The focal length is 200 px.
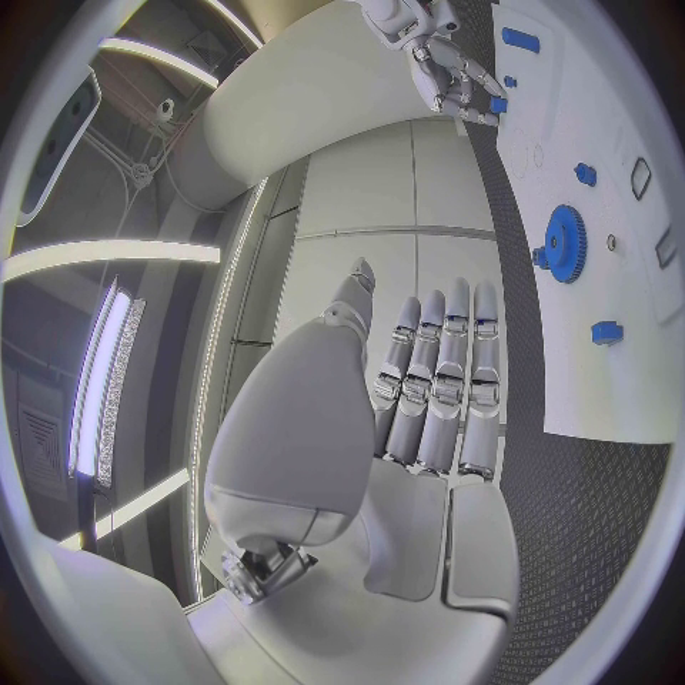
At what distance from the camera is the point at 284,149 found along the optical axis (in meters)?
1.26

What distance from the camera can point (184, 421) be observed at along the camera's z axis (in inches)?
51.43

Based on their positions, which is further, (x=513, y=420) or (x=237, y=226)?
(x=237, y=226)

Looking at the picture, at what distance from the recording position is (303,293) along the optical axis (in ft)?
3.82

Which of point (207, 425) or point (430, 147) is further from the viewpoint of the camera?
point (207, 425)

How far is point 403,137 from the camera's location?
1048 mm

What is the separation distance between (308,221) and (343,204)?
26.9cm

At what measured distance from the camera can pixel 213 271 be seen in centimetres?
158.7

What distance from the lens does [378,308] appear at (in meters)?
0.94

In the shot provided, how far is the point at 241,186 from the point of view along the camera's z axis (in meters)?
1.57

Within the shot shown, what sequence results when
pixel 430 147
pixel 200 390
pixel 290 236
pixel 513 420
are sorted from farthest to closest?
pixel 290 236 → pixel 200 390 → pixel 430 147 → pixel 513 420

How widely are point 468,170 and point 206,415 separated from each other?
2.49m

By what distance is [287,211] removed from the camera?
1.88 meters

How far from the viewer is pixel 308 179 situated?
1.35m

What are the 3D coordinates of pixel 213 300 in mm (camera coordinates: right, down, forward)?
(-1211, -324, 1499)

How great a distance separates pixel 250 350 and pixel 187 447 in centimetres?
93.0

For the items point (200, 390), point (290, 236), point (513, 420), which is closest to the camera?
point (513, 420)

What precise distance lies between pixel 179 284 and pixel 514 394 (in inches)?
89.34

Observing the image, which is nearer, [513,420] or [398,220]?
[513,420]

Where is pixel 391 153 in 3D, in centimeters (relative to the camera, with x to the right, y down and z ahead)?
(31.3, -105.8, 106.2)

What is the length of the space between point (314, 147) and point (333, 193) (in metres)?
0.49

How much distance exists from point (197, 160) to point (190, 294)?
1.05m

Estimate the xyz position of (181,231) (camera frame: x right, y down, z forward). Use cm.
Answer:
(-169.9, -93.6, 143.9)
